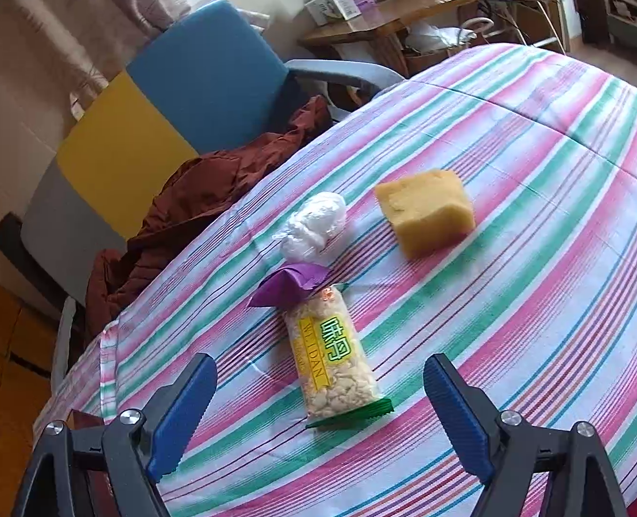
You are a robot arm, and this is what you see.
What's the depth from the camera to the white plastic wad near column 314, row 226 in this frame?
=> It's about 25.3 centimetres away.
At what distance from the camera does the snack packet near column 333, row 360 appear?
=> Looks like 18.9 centimetres.
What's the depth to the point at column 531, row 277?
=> 16.7 centimetres or so.
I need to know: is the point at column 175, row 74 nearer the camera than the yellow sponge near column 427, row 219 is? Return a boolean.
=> False
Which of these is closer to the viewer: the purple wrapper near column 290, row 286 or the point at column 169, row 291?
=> The closer one is the purple wrapper near column 290, row 286.
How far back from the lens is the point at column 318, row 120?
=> Its depth is about 53.4 centimetres.
